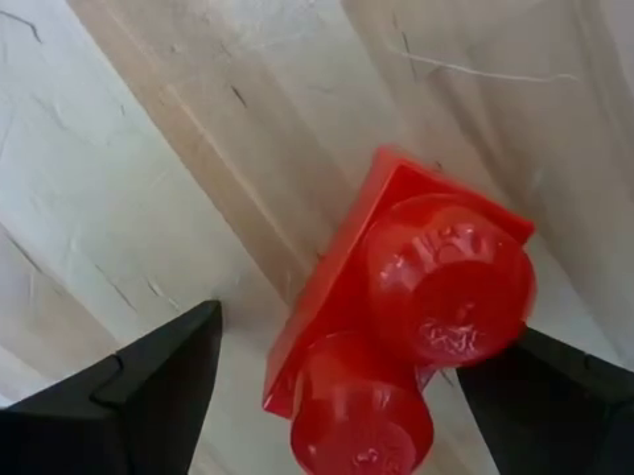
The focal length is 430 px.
(1) What's the camera depth reading for point (126, 334)? No need to be exact. Tell me briefly.
Solution: Estimated at 11 centimetres.
(2) In the actual world, point (126, 334) is how far from point (324, 346)? No need to be exact. Tell me briefly.
Solution: Estimated: 6 centimetres.
(3) Need the closer of point (593, 407) and point (556, 201) to the camera. Answer in a sentence.
Solution: That's point (593, 407).
(4) Give the depth of point (387, 75) relative to the camera. No need to be exact. Tell me briefly.
Solution: Roughly 9 centimetres from the viewpoint.
(5) Distance of point (36, 366) from the lens? No need to be exact. Answer in a sentence.
Solution: It's about 11 centimetres away.
(6) How far does point (324, 346) lie from the point of view of this shot? No need to be exact. Answer in a sentence.
Solution: The depth is 8 centimetres.
